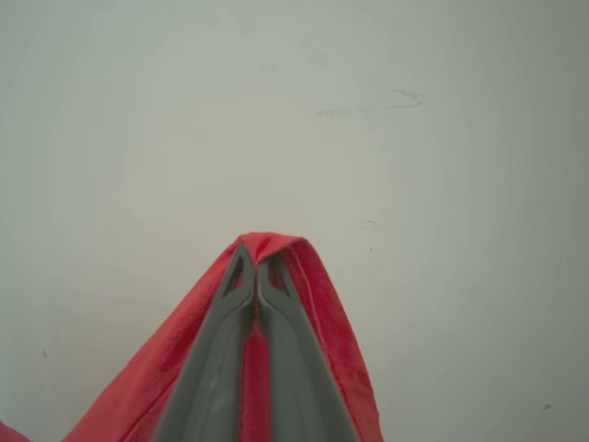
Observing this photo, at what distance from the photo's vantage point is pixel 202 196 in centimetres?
38.0

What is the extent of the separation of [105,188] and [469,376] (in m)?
0.523

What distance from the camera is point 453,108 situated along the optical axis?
0.957ft

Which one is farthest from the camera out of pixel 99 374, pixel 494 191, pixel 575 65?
pixel 99 374

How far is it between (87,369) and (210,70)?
1.542 feet

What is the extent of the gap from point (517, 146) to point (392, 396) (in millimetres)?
267

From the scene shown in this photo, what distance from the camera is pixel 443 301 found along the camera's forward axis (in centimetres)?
29.7

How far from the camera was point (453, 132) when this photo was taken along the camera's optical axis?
11.35 inches

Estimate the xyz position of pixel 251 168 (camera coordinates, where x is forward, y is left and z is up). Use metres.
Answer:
(0.354, 0.050, 0.061)

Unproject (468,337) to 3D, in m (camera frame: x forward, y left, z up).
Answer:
(0.295, -0.169, -0.114)

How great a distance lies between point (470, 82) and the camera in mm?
300

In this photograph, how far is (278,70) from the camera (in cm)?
36.2

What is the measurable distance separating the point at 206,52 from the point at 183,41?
40mm

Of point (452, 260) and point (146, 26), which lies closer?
point (452, 260)

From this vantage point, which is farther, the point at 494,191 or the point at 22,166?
the point at 22,166

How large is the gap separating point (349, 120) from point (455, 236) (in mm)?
152

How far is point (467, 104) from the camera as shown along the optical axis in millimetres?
292

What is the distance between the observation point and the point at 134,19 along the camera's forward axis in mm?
429

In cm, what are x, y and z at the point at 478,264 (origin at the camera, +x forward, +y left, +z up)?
(29.1, -17.3, -4.1)

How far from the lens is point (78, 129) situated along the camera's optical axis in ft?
1.458

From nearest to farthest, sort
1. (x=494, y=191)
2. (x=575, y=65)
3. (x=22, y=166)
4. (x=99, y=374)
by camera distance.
1. (x=494, y=191)
2. (x=575, y=65)
3. (x=99, y=374)
4. (x=22, y=166)

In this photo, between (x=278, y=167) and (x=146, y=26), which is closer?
(x=278, y=167)

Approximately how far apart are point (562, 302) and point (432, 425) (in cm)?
17.1
